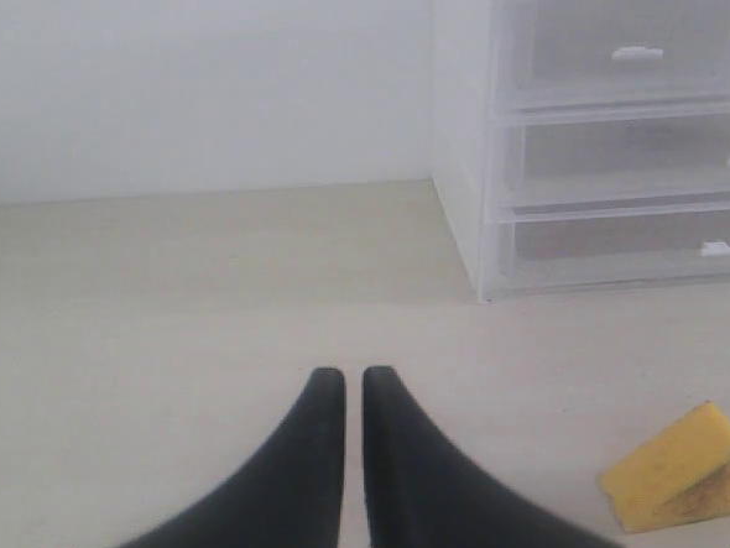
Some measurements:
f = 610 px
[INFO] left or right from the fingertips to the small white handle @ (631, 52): right
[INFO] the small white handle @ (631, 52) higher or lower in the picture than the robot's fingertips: higher
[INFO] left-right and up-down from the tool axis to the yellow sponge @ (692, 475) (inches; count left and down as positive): (-6, +5)
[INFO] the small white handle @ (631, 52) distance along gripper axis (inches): 12
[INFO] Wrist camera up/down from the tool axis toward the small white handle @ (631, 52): up
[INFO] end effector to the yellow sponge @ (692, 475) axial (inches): 6
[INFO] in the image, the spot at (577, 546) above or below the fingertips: below
